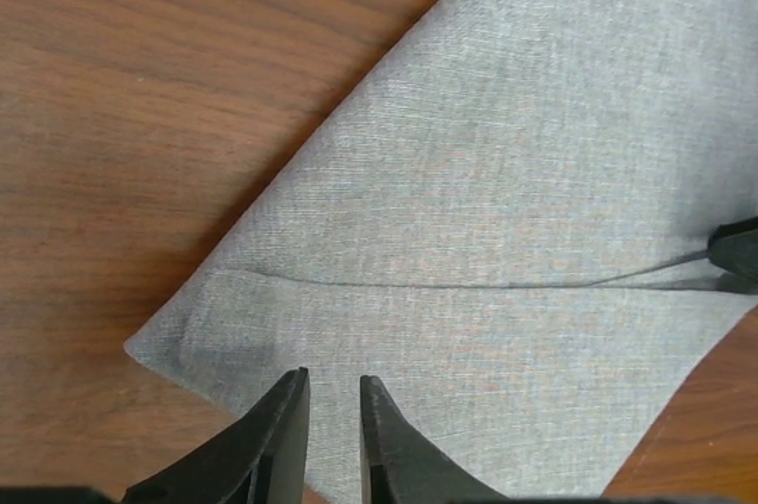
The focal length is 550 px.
Q1. How far left or right of the fingertips is the curled napkin at (484, 237)? Reply in plain English.
A1. The sideways correction needed to align the end effector with the curled napkin at (484, 237) is 0.059 m right.

Q2. Still short of the curled napkin at (484, 237) after the jaws advance 0.2 m straight ahead? Return a boolean.
A2. false

